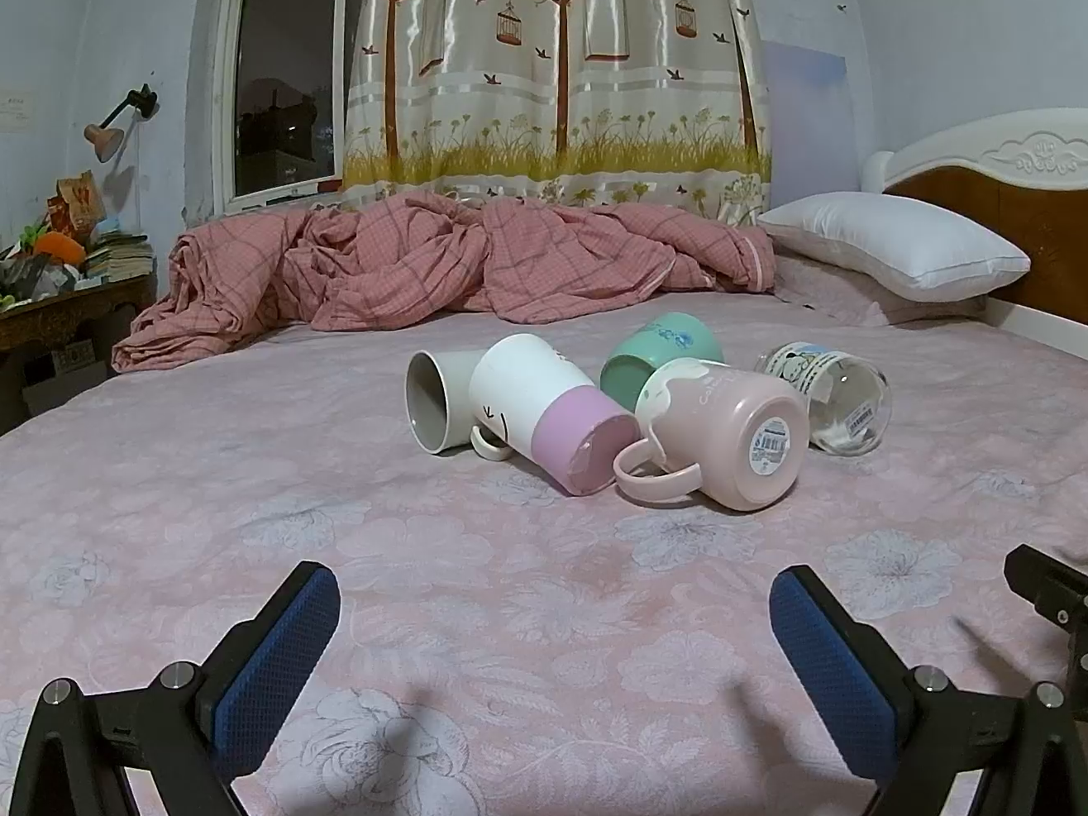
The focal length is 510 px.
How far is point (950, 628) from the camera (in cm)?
15.6
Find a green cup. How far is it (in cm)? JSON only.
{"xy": [675, 335], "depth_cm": 42.6}
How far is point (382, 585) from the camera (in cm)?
22.9
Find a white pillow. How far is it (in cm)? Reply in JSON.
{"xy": [928, 253], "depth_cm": 69.0}
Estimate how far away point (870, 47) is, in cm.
107.2
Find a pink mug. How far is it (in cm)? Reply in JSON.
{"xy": [730, 431], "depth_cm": 26.3}
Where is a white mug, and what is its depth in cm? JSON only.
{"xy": [533, 398], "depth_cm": 32.7}
